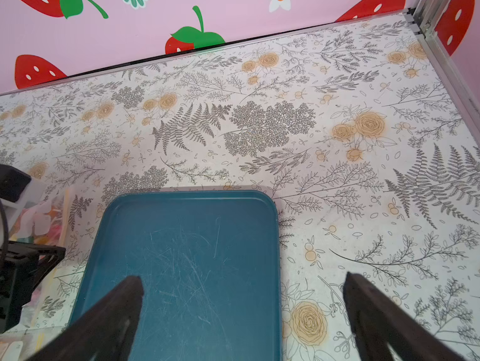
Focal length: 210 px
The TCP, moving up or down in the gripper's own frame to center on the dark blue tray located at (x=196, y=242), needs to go 13 cm down.
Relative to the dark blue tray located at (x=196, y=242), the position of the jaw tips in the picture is lower.
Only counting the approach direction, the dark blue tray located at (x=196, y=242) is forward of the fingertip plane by 15 cm.
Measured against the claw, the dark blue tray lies left.
